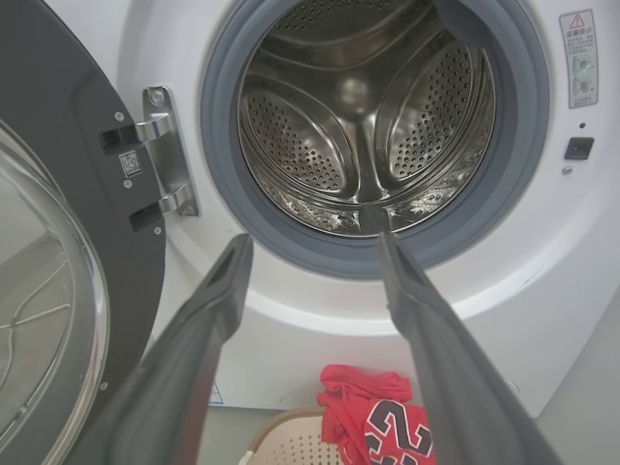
Please tell me whether the clothes at (382, 414) or the drum at (362, 123) is farther from the camera.
A: the drum B: the clothes
A
Please tell me whether the surface at (352, 64) or the open door at (8, 258) is farther from the camera.
A: the open door at (8, 258) B: the surface at (352, 64)
B
Please tell me whether the surface at (310, 436) or the surface at (379, 53) is farther from the camera.
A: the surface at (310, 436) B: the surface at (379, 53)
B
Please tell me whether the surface at (273, 54) or the surface at (340, 300) is farther from the camera.
A: the surface at (340, 300) B: the surface at (273, 54)
B
